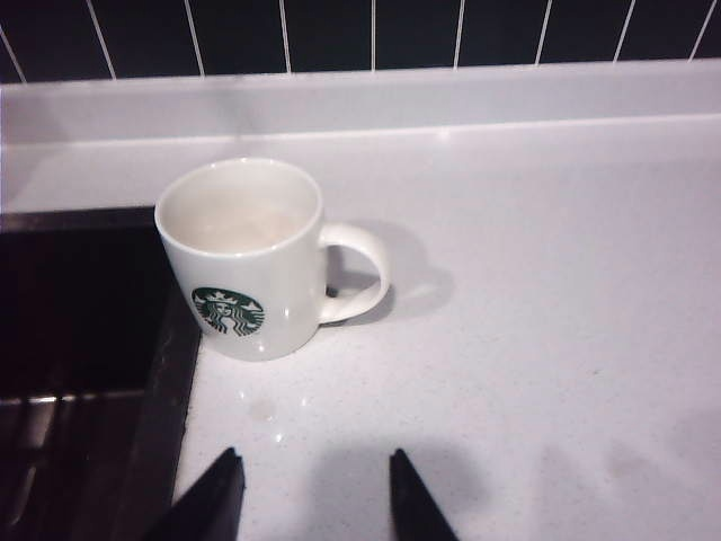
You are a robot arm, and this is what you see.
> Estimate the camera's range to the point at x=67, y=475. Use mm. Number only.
455
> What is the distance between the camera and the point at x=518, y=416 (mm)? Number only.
281
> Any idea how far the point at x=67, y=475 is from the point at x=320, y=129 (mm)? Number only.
388
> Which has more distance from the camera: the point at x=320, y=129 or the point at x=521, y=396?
point at x=320, y=129
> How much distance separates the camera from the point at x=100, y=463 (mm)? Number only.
462
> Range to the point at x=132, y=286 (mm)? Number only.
424
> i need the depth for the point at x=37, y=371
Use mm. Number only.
484
